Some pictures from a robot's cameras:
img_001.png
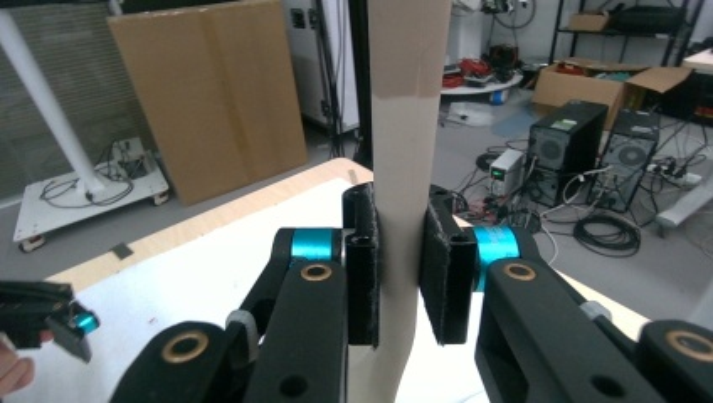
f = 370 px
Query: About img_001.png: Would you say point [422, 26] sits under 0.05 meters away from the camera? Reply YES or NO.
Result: NO
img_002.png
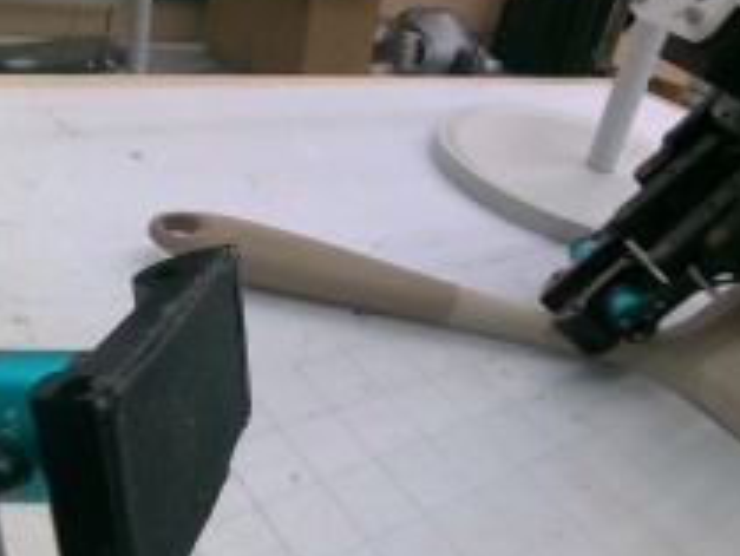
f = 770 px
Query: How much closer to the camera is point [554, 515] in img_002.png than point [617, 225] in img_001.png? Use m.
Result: 1.28 meters
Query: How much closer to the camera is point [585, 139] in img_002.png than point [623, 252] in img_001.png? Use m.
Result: 0.88 meters
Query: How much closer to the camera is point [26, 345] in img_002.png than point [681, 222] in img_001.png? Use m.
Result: 1.19 meters
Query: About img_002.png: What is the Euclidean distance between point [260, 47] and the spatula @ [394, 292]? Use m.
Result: 2.26 meters
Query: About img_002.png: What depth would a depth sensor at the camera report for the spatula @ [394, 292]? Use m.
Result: 0.29 meters
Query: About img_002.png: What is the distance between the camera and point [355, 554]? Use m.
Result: 0.20 meters
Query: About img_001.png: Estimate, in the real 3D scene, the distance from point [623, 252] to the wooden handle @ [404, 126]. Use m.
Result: 1.66 meters
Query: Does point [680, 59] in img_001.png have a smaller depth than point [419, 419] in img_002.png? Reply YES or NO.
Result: NO
